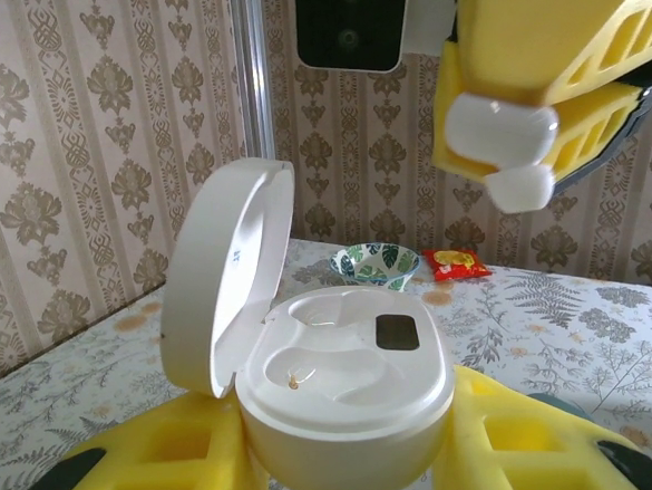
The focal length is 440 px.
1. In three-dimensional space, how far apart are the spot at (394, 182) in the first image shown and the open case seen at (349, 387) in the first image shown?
approximately 717 mm
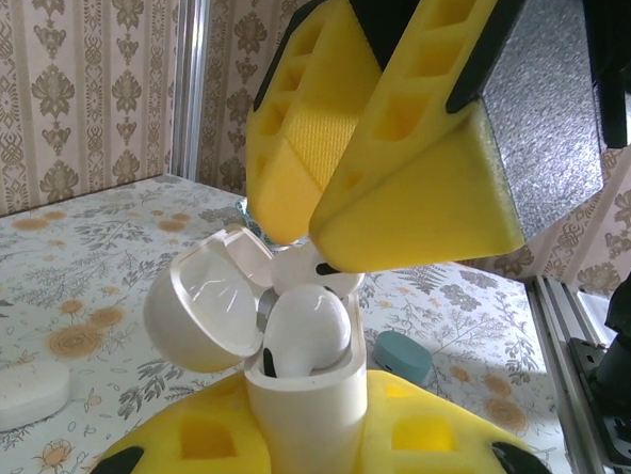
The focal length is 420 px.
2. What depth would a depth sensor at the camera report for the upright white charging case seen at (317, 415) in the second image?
approximately 63 mm
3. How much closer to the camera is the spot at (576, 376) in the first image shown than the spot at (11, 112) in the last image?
110 mm
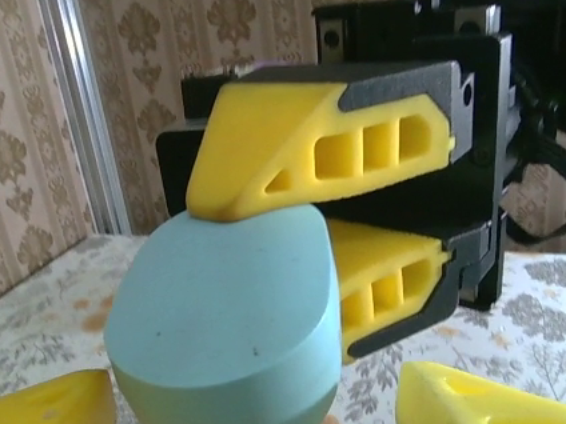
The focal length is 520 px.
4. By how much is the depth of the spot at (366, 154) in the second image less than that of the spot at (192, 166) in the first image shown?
647 mm
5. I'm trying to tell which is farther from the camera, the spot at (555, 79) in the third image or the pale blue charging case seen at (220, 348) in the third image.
the spot at (555, 79) in the third image
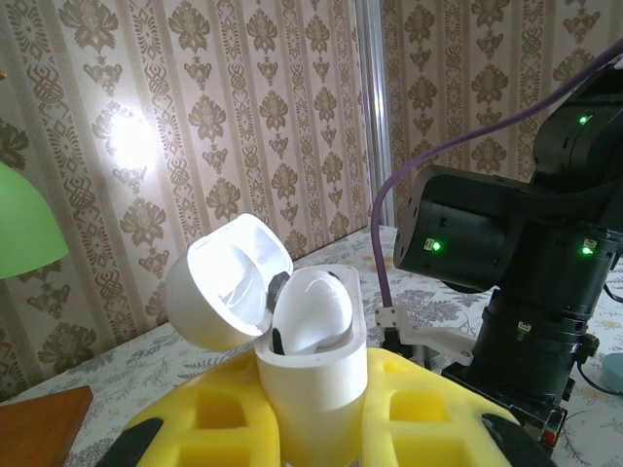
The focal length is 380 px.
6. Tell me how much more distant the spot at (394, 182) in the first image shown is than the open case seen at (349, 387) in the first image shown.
approximately 694 mm
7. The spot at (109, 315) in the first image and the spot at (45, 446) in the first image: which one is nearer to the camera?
the spot at (45, 446) in the first image
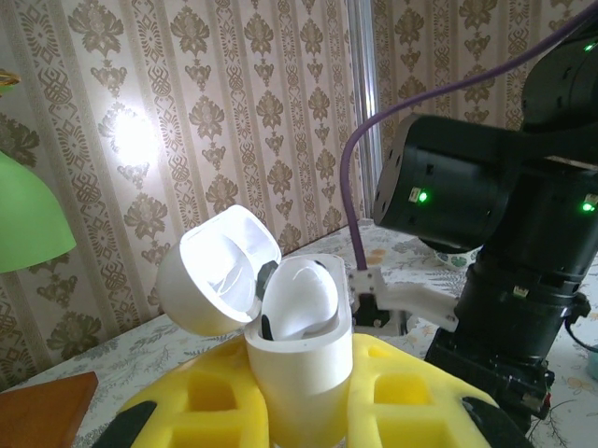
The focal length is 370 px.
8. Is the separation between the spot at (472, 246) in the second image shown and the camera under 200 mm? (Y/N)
Y
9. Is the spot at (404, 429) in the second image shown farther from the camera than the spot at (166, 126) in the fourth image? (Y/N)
N
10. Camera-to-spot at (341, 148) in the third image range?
approximately 117 mm
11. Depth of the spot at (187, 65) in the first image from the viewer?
approximately 688 mm
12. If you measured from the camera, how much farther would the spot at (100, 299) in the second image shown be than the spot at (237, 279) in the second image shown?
approximately 350 mm
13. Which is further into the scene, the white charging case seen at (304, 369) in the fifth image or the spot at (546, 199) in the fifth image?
the spot at (546, 199) in the fifth image
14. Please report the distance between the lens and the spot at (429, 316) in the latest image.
approximately 237 mm
